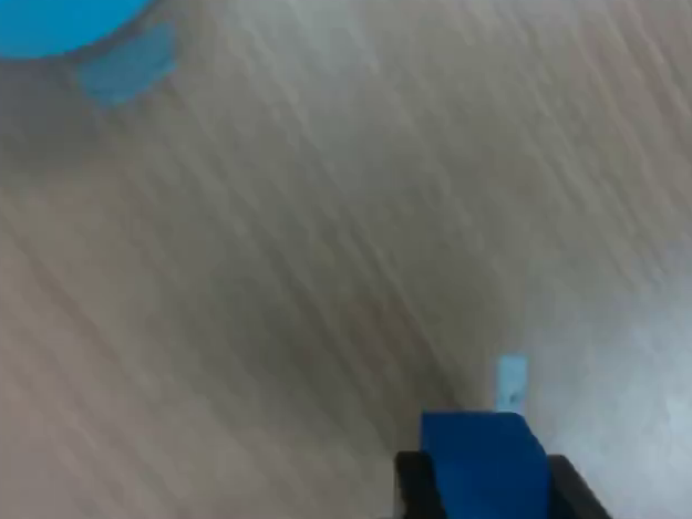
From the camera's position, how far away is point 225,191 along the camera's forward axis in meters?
0.170

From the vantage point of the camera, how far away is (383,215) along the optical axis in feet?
0.566

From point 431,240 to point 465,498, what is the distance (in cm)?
6.4

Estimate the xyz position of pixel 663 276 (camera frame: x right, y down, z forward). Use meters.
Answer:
(0.083, 0.004, 0.178)

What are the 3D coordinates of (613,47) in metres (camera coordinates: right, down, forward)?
(0.065, -0.052, 0.166)

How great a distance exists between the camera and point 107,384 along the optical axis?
180 mm

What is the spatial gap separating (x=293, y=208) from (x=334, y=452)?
0.068m

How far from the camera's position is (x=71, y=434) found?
0.601 feet

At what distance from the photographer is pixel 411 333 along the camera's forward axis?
0.179m

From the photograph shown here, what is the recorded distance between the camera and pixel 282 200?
17.1cm

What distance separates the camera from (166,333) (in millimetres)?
178

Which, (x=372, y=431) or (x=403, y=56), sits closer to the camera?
(x=403, y=56)

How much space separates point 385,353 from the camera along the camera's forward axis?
0.591 feet

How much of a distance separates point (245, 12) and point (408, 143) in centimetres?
5.0

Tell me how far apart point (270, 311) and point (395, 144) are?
54 mm

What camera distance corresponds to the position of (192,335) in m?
0.178

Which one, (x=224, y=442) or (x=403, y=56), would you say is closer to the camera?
(x=403, y=56)

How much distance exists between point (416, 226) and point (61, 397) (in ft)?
0.342

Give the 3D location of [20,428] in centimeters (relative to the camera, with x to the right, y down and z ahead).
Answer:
(-8.7, 4.5, 18.3)

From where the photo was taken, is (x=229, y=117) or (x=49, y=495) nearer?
(x=229, y=117)

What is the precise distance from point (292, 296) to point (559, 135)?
0.079 metres
